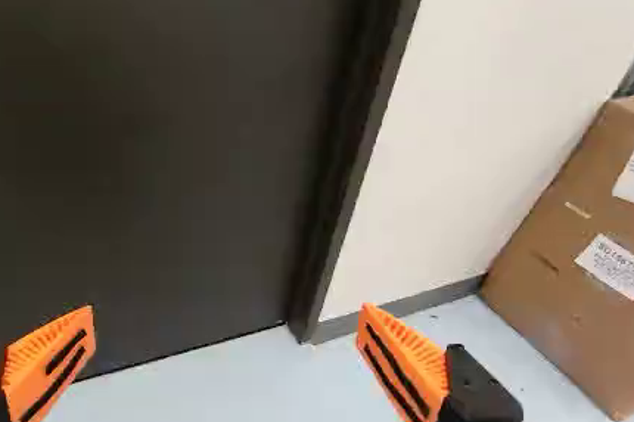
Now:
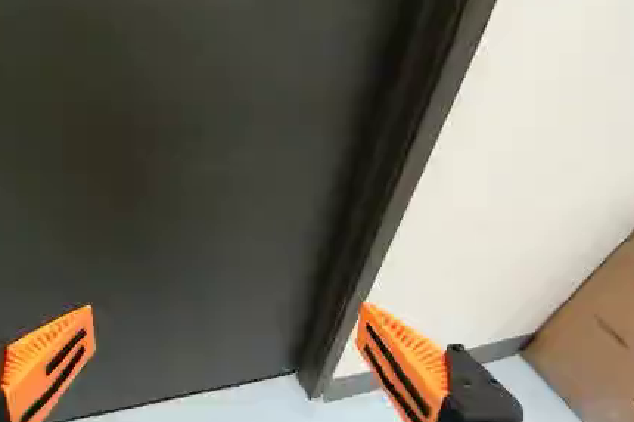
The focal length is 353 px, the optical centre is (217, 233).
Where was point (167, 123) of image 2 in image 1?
[178, 89]
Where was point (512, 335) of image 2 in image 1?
[465, 276]
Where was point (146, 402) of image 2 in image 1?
[155, 359]
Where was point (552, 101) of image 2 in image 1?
[477, 63]
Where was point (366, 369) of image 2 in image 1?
[347, 313]
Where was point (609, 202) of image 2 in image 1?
[533, 150]
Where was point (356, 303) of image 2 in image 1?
[335, 245]
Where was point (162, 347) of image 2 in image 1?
[171, 301]
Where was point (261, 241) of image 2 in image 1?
[254, 195]
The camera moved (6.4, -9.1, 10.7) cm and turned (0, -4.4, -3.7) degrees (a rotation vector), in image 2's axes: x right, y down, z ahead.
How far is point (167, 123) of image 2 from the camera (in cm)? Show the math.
In image 1: (178, 89)
Lens distortion: small
Corrected for the turn = (178, 89) rotated by (0, 4.4, 3.7) degrees = (215, 88)
Shift in x = 215 − 167 = 48 px
Pixels from centre = 215 − 217 = -2 px
Depth = (focal length × move right − pixels from centre × move ahead) / shift = (353 × 6.4 − (-2) × 10.7) / 48 = (2259.2 − (-21.4)) / 48 = 2280.6 / 48 = 47.5 cm
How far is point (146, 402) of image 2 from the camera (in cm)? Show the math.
In image 1: (155, 359)
Lens distortion: small
Corrected for the turn = (155, 359) rotated by (0, 4.4, 3.7) degrees = (175, 354)
Shift in y = 354 − 402 = -48 px
Pixels from centre = 354 − 233 = 121 px
Depth = (focal length × move down − pixels from centre × move ahead) / shift = (353 × (-9.1) − 121 × 10.7) / (-48) = (-3212.3 − 1294.7) / (-48) = -4507 / (-48) = 93.9 cm
